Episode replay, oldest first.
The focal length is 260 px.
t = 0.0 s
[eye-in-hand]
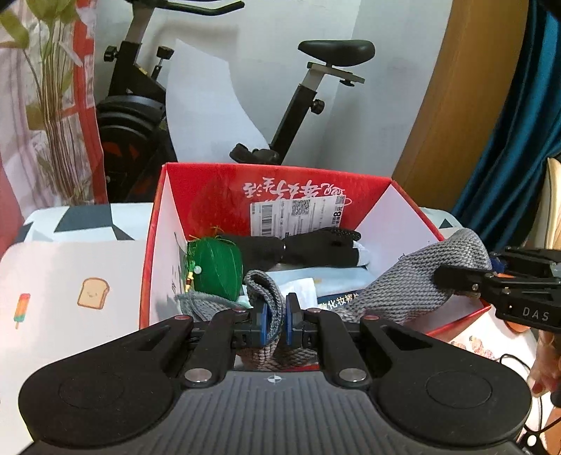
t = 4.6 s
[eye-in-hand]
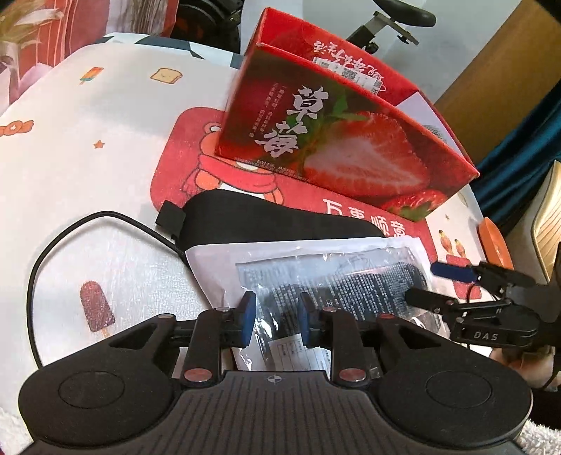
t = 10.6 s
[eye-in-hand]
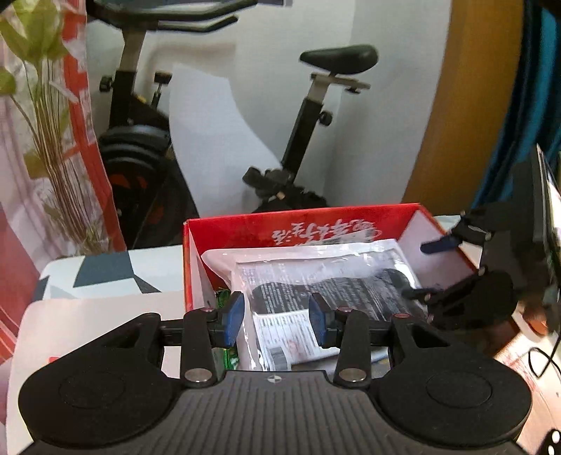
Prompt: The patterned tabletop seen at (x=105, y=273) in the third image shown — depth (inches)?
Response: 13.6

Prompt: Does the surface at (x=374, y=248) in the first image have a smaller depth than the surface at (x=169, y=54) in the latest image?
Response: Yes.

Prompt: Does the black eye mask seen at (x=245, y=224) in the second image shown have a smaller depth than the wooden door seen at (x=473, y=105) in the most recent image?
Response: Yes.

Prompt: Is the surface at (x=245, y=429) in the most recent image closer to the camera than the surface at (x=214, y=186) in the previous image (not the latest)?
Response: Yes.

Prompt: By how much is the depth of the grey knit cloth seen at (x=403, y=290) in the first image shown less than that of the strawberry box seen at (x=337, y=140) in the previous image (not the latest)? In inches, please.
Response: 1.8

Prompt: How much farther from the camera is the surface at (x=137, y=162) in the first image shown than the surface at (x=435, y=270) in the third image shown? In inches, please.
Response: 18.5

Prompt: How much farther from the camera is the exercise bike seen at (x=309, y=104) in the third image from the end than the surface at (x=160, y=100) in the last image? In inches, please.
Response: 5.7

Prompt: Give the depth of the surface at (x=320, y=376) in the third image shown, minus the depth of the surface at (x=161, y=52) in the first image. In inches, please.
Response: -20.0

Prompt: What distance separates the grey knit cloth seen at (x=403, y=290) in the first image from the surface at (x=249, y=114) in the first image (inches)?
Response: 40.2

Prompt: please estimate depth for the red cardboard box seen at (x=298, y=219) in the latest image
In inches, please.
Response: 11.2

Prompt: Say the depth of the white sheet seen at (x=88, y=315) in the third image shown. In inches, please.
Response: 11.1

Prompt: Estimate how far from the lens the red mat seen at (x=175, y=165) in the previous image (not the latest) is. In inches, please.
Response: 9.2

